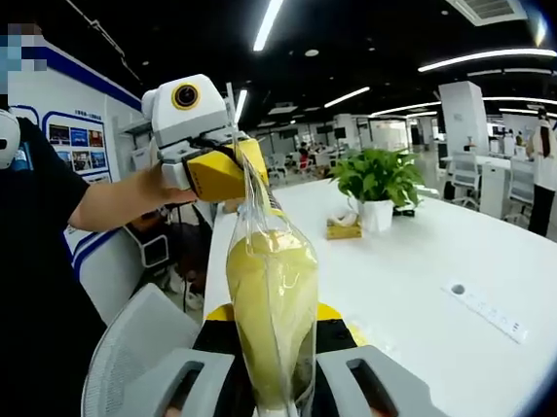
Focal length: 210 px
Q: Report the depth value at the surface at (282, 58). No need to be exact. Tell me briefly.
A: Roughly 2.81m from the viewpoint.
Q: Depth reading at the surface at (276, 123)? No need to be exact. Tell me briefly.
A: 5.56m.
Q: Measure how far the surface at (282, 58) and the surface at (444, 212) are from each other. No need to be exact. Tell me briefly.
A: Looks like 3.36m.
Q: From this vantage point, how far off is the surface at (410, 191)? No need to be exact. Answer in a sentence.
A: It's roughly 0.65m from the lens.
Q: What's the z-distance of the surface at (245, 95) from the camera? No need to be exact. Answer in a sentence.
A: It's 4.12m away.
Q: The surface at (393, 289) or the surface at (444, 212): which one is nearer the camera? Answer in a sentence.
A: Pretty sure it's the surface at (393, 289).
